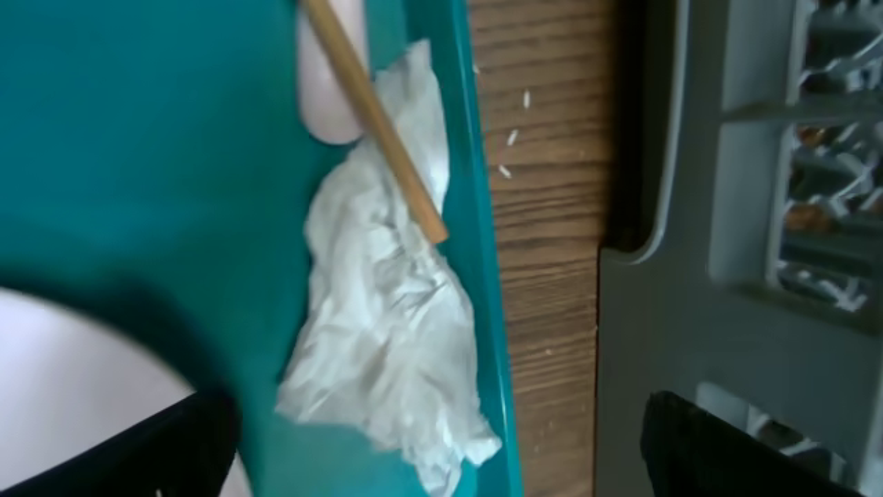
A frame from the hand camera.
Quick one: in the hand's frame, is the teal tray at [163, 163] up or down from the tool line, and how far?
Options: up 35 millimetres | down 35 millimetres
up 35 millimetres
Is the thin wooden stick within 30 millimetres of the gripper's line of approach?
Options: No | Yes
No
In which lateral direction, left or right, does the teal tray sit relative to the gripper?
Options: left | right
left
How far to go forward till I'm level with the teal tray?
Options: 33 millimetres | 66 millimetres
66 millimetres
how far ahead of the gripper tips is the thin wooden stick along its axis
Options: 20 millimetres | 38 millimetres | 72 millimetres
72 millimetres
